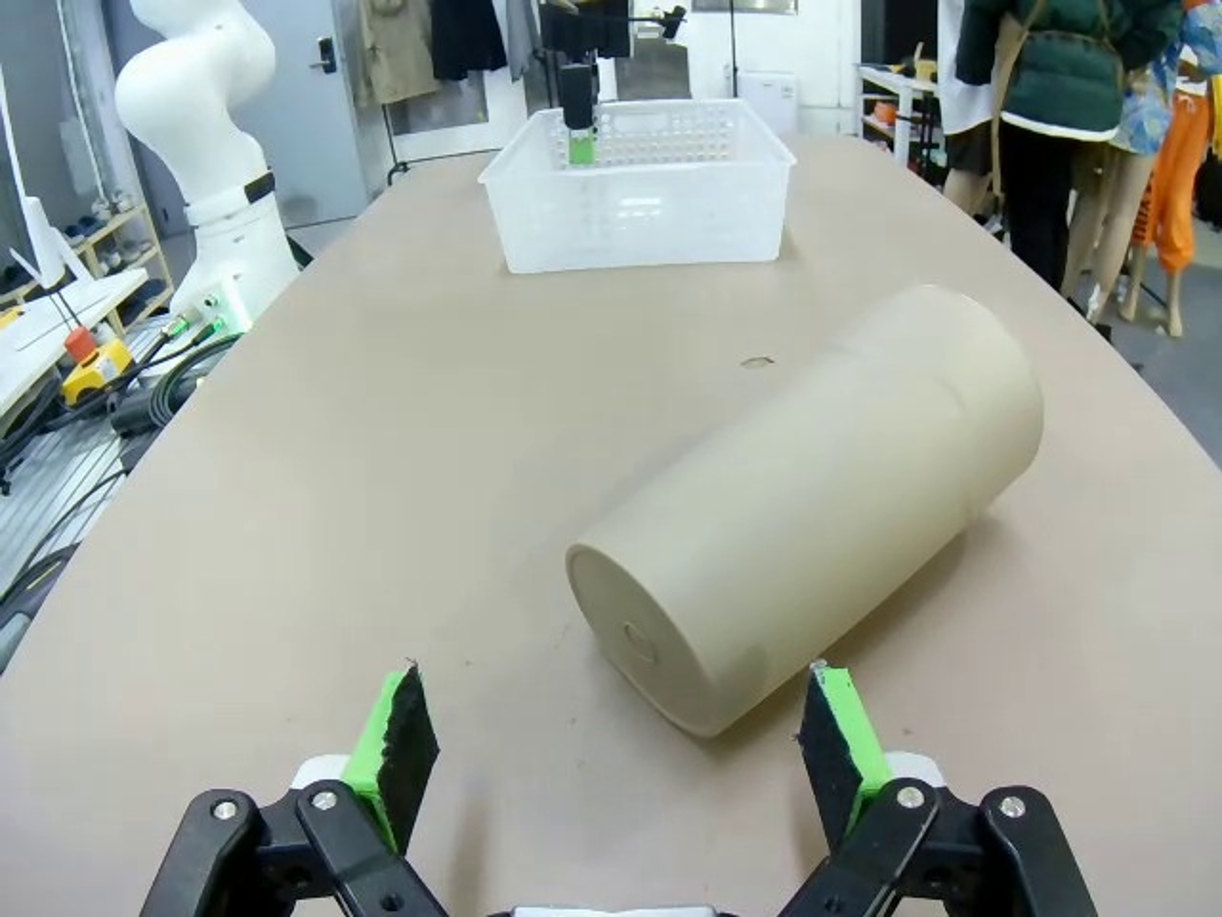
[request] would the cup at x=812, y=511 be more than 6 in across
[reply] no
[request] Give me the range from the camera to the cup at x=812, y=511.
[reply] 17.1 cm
